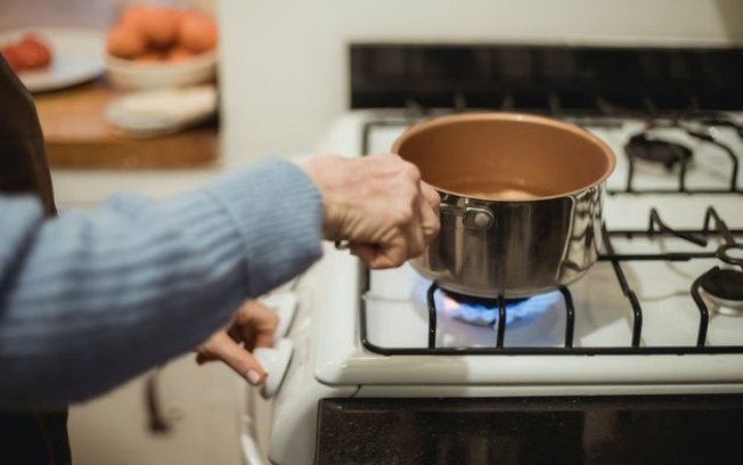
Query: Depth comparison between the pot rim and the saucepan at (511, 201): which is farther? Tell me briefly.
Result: The pot rim.
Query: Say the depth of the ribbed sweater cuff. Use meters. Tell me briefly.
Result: Roughly 0.875 m.
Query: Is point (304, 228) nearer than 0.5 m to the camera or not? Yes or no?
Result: No
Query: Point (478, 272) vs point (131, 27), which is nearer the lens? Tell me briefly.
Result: Point (478, 272) is closer to the camera.
